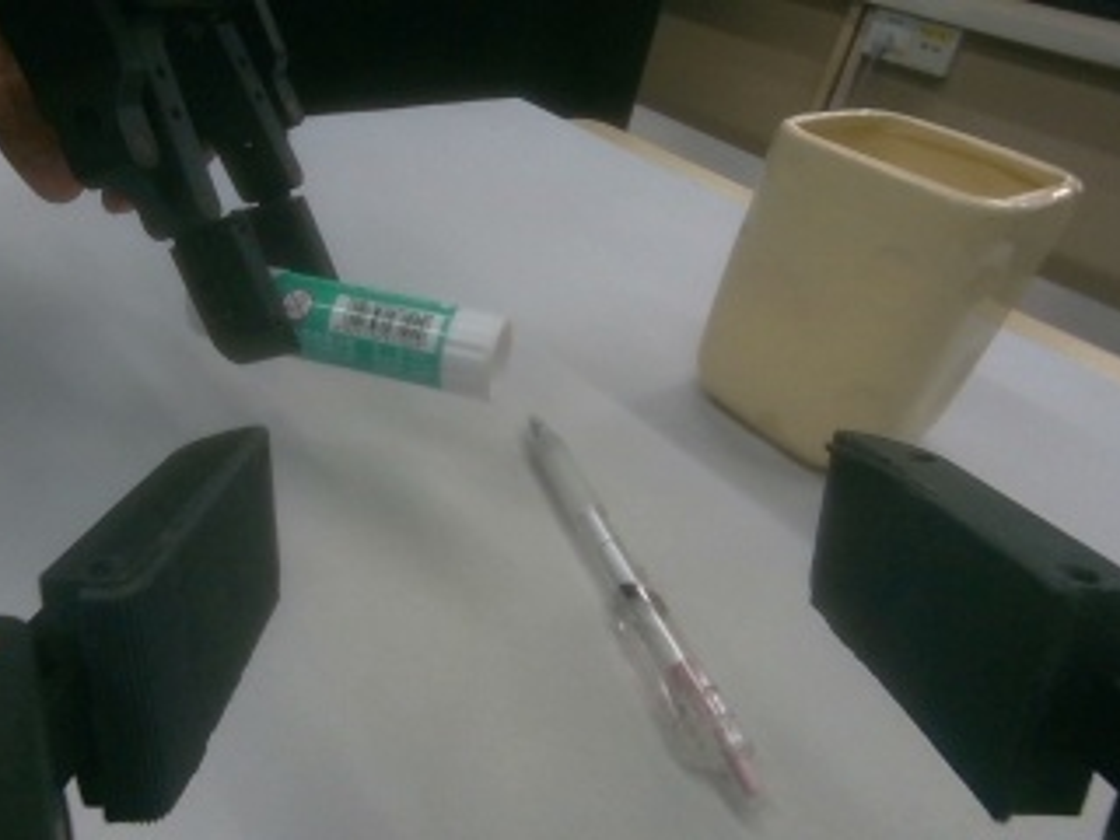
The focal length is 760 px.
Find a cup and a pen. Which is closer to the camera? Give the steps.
Cup: pixel (904, 218), depth ≈ 23.1 cm
Pen: pixel (708, 743), depth ≈ 19.5 cm
Comparison: 19.5 < 23.1
Closer to the camera: pen
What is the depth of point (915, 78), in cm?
141.3
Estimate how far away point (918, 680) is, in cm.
8.1
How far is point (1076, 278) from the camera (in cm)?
141.4
